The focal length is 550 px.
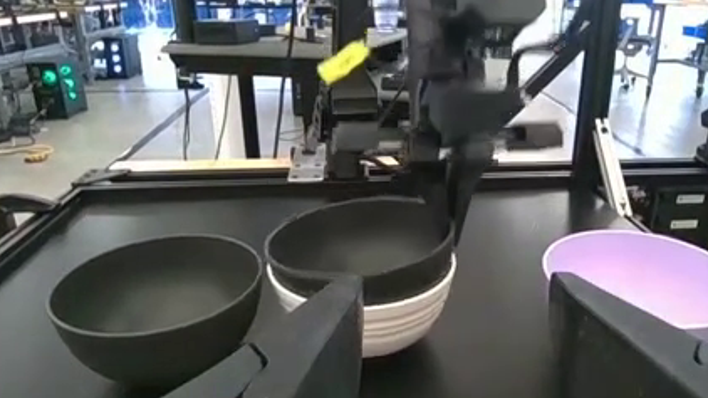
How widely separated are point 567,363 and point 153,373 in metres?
0.35

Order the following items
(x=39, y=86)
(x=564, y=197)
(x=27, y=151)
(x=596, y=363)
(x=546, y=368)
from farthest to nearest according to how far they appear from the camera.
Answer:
(x=39, y=86) → (x=27, y=151) → (x=564, y=197) → (x=546, y=368) → (x=596, y=363)

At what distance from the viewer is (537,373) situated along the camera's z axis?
0.42 meters

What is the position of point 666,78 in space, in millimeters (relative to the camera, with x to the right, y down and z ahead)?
(3152, -1221, 5171)

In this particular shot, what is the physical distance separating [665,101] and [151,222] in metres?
4.93

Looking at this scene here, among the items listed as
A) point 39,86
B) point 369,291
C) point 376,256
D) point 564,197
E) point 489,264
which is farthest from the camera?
point 39,86

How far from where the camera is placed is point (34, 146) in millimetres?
4143

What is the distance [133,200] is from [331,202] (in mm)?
275

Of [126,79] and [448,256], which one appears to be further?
[126,79]

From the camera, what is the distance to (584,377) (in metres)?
0.09

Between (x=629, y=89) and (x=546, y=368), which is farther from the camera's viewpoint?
(x=629, y=89)

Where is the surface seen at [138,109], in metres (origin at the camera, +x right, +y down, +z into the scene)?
(-1.935, -0.804, 5.131)

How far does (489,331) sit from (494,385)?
68 mm

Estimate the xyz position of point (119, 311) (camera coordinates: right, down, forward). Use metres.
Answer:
(-0.191, 0.093, 0.464)

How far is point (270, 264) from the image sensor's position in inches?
16.66

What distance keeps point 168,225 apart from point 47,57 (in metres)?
4.90

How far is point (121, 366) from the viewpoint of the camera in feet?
1.24

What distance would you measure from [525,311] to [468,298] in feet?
0.19

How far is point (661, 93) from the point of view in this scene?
478.0 centimetres

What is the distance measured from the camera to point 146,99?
17.804 feet

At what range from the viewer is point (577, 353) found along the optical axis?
8.7 cm

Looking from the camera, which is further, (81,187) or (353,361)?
(81,187)

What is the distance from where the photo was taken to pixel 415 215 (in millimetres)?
490
